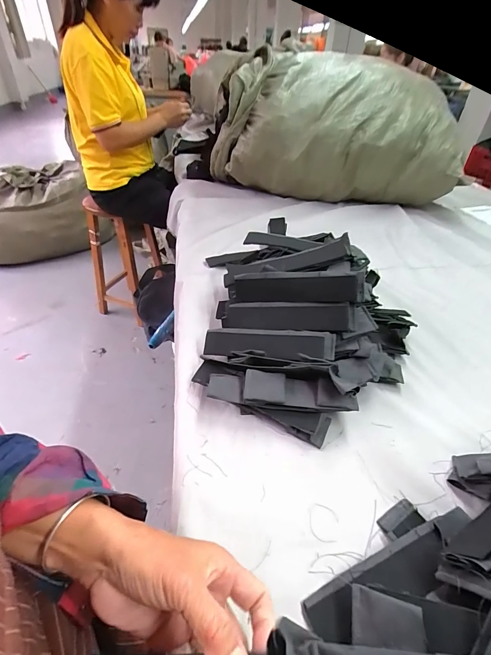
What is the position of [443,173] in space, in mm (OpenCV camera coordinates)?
(612, -476, 1015)

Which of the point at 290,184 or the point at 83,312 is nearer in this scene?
the point at 290,184

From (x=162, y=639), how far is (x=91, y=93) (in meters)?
1.40

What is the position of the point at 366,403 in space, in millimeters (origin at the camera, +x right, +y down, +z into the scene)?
(175, 110, 478)

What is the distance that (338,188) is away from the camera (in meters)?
1.09

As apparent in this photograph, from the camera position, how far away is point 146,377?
4.685 feet

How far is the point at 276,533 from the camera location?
13.53 inches

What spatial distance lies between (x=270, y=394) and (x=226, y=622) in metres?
0.26

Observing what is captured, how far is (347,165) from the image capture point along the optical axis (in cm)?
102.9

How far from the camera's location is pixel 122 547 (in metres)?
0.21

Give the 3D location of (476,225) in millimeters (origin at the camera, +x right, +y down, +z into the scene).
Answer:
(735, -323, 1047)

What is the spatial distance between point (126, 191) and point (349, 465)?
4.419ft

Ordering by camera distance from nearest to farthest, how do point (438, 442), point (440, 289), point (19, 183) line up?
point (438, 442)
point (440, 289)
point (19, 183)

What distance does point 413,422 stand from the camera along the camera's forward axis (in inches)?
18.00

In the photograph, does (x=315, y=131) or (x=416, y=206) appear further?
(x=416, y=206)

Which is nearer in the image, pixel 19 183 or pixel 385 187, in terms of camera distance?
pixel 385 187

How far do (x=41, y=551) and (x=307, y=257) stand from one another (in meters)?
0.49

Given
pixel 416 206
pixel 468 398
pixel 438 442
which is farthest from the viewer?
pixel 416 206

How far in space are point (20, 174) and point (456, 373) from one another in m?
2.56

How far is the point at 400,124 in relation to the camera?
1040 mm

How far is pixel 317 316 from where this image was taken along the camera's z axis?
0.50 m

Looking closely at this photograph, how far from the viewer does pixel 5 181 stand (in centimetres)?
203.8

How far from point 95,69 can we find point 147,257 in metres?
1.27
